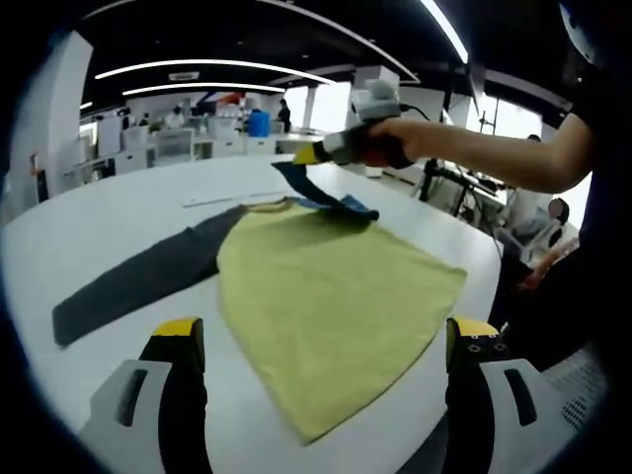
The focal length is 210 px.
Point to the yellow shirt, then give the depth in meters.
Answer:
(331, 297), 0.253 meters

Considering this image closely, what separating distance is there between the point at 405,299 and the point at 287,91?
23.238 feet

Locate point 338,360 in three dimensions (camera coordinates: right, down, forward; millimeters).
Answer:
(13, 122, 175)

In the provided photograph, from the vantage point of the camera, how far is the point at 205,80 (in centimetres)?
406.5

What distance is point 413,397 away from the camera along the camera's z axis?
140mm

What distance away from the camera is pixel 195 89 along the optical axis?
3985mm

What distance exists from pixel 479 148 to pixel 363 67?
460.2cm

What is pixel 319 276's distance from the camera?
28.6 centimetres

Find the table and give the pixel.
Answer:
(118,211)

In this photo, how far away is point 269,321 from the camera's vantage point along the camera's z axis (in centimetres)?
20.6

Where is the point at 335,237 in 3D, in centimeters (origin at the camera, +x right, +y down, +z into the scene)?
(1.9, 0.7, 38.1)

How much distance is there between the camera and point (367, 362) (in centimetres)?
17.5

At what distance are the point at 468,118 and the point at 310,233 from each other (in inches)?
182.90

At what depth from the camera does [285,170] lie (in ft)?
1.104

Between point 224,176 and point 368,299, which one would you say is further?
point 224,176

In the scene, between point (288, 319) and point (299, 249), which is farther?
point (299, 249)

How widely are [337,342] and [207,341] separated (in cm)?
13.5

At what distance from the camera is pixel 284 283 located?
0.861 feet

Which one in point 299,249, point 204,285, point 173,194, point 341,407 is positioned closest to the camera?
point 341,407
